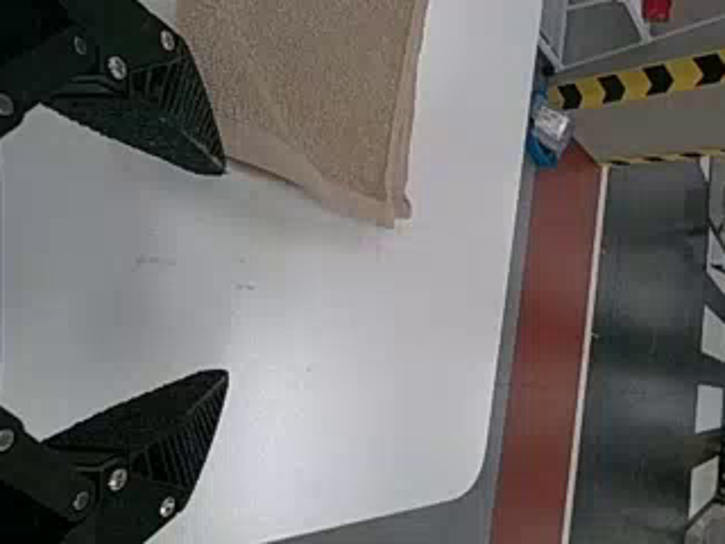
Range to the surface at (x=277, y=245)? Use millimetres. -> 278mm.
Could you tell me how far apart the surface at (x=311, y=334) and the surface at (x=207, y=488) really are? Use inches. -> 3.8in.
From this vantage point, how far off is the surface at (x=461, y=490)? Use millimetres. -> 411mm.
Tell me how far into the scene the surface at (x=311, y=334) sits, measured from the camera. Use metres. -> 0.297m.
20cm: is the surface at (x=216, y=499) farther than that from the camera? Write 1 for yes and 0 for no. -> 1
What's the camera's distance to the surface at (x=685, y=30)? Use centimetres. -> 180.2cm.
